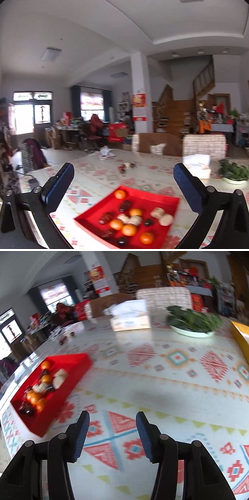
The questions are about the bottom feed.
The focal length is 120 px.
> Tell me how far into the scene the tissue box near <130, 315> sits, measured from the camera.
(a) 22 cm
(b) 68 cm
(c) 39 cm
(c) 39 cm
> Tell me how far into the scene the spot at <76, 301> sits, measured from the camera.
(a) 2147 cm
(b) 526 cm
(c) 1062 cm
(b) 526 cm
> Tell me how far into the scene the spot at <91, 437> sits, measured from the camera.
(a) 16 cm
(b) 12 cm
(a) 16 cm
